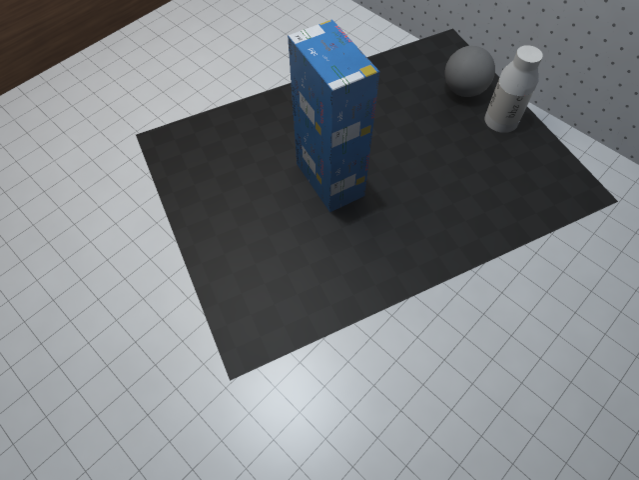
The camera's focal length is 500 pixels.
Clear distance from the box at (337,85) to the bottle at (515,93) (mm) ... 208
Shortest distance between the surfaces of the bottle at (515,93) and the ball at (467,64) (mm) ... 16
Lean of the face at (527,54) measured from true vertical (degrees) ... 90
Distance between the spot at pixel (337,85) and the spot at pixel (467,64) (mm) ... 291
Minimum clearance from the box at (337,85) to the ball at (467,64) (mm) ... 189
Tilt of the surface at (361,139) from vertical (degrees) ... 0
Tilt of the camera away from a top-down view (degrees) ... 31
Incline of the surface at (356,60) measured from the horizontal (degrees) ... 0
